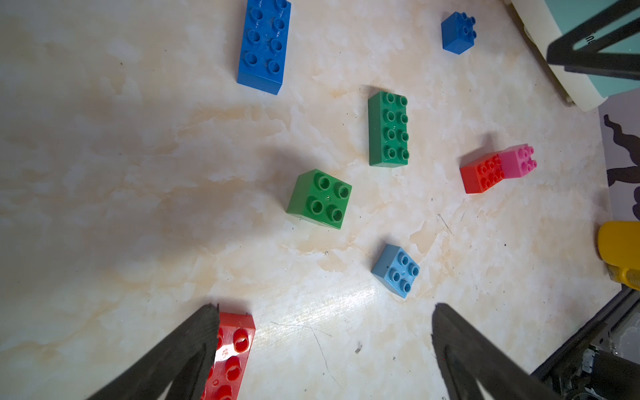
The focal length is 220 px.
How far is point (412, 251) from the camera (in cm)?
23.5
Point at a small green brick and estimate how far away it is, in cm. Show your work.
Pixel: (321, 195)
Opposite edges: (312, 222), (328, 175)
Span in the image = sqrt((328 - 312)**2 + (222 - 175)**2) = 50 px
Actual span ~ 3.2 cm
Depth = focal length * actual span / span in the image = 220 * 3.2 / 50 = 14.1 cm
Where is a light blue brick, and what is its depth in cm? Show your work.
Pixel: (396, 270)
Opposite edges: (378, 259), (414, 279)
Span in the image = sqrt((414 - 378)**2 + (279 - 259)**2) = 41 px
Actual span ~ 3.7 cm
Depth = focal length * actual span / span in the image = 220 * 3.7 / 41 = 19.9 cm
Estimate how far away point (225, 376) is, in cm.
13.5
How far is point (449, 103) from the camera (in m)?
0.273
